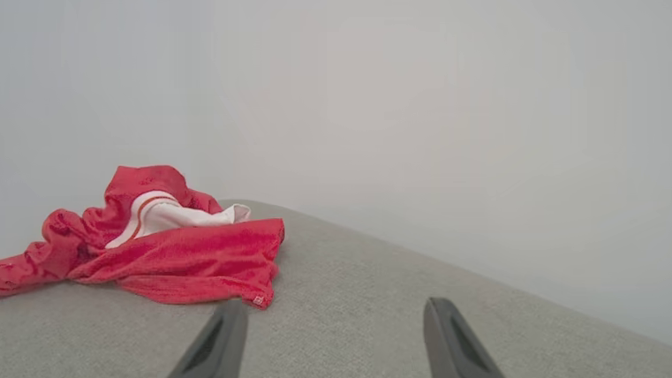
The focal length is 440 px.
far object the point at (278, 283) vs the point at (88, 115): the point at (88, 115)
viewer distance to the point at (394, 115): 594 millimeters
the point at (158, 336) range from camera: 329 millimeters
